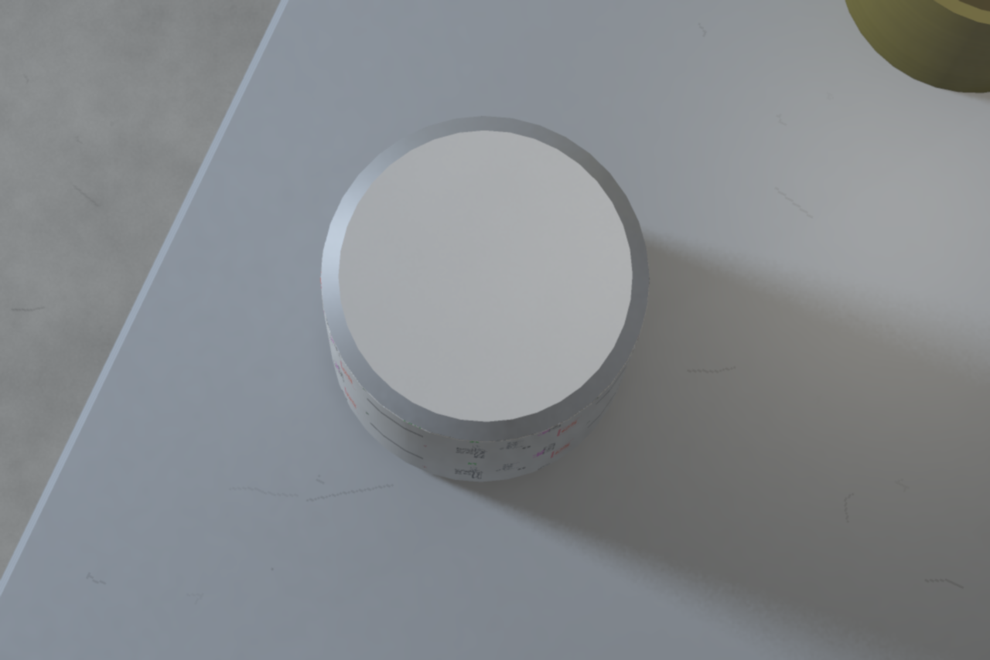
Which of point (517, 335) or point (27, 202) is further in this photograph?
point (27, 202)

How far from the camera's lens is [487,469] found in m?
1.06

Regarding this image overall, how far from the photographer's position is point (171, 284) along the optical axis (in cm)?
110.2

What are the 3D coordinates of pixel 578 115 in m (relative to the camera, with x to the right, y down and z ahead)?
(0.021, -0.054, 1.109)

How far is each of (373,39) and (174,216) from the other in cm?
88.8

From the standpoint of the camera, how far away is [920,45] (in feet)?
3.52

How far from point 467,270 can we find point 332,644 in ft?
0.46

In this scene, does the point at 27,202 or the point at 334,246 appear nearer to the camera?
the point at 334,246

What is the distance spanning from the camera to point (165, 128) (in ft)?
6.55

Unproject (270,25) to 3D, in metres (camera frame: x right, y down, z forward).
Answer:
(-0.056, -0.076, 1.112)

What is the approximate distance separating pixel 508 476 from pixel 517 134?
0.391 ft

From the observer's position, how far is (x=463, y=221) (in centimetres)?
99.4

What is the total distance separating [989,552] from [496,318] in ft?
0.56

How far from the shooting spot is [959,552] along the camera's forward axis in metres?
1.10

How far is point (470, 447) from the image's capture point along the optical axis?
1.01 m

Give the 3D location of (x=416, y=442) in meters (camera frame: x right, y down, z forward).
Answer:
(-0.018, 0.026, 1.030)

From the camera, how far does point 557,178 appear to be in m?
0.99

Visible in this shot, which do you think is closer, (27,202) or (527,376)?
(527,376)

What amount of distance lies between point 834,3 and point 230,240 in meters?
0.16

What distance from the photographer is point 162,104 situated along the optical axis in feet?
6.55
